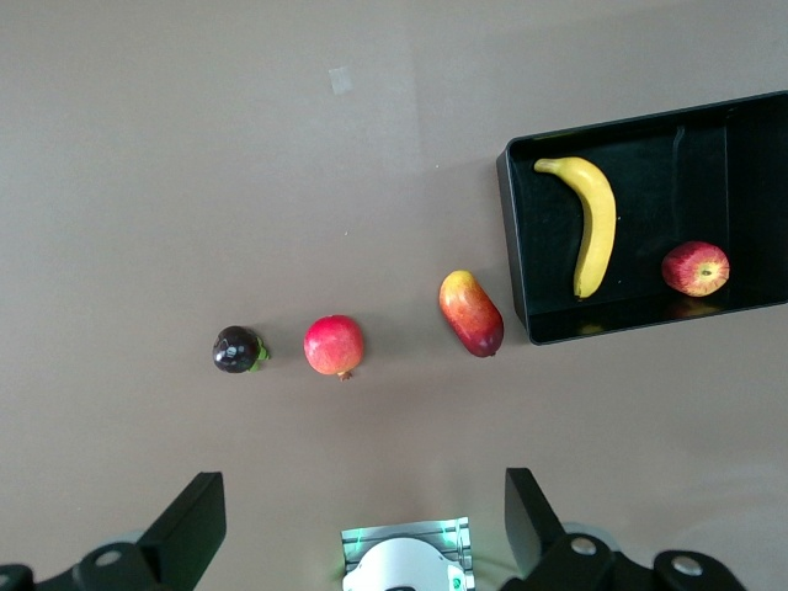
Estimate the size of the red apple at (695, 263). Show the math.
True size ~ 7.0 cm
Edges: (695, 241), (695, 296)
Size in pixels = 296 - 241 = 55 px
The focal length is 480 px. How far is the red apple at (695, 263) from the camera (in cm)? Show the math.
Distance = focal length * true size / size in pixels = 480 * 7.0 / 55 = 61.1 cm
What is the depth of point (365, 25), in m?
0.584
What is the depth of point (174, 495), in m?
0.718
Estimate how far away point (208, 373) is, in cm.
67.8
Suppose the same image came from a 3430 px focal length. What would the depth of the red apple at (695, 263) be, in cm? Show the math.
Distance = focal length * true size / size in pixels = 3430 * 7.0 / 55 = 436.5 cm
